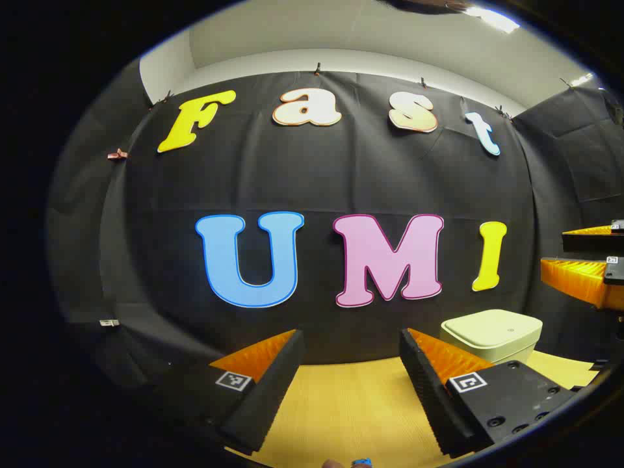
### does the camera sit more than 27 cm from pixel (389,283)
yes

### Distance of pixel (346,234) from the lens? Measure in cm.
about 61.7 cm

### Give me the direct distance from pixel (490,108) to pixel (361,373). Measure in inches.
about 61.1 in

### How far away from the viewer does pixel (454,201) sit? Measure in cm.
about 60.7 cm

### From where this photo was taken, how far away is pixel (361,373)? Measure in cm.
about 57.4 cm

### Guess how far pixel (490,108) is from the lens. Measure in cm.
about 59.4 cm

